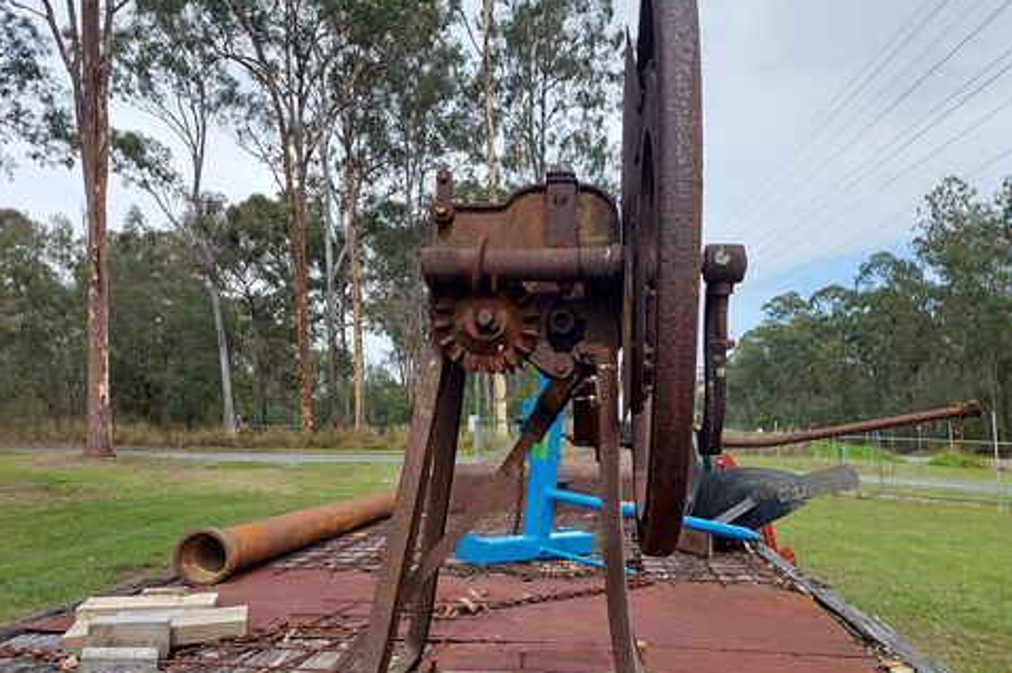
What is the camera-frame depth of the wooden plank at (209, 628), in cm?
342.4
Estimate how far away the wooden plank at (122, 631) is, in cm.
314.8
